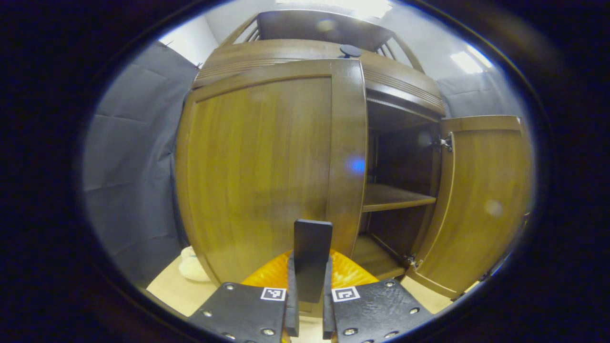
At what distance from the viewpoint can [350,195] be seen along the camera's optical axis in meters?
0.150

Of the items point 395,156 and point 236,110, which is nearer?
point 236,110

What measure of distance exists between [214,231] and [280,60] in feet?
1.161

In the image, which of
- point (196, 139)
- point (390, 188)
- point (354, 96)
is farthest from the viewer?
point (390, 188)

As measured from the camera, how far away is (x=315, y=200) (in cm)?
16.0

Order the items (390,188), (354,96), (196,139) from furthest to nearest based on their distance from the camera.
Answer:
1. (390,188)
2. (196,139)
3. (354,96)

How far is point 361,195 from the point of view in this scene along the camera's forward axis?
147 mm

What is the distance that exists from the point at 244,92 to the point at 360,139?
0.169 metres

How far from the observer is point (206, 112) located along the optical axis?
0.181 m

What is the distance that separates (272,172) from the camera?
0.569 feet

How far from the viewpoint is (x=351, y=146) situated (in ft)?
0.477

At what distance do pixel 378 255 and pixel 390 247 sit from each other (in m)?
0.056

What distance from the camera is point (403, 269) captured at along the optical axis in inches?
12.96

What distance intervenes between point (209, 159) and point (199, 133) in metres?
0.054

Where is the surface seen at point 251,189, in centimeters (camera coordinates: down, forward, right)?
(2.1, 18.3, -6.7)

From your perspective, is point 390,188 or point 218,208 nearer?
point 218,208

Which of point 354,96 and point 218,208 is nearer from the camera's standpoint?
point 354,96

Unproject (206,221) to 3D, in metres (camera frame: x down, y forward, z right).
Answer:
(0.089, 0.204, -0.164)

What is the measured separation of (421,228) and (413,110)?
1.211 feet

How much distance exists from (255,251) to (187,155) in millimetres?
205

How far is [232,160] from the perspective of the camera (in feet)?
0.606

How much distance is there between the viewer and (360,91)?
136 mm

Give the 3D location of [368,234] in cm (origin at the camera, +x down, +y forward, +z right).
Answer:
(31.6, 61.9, 29.7)
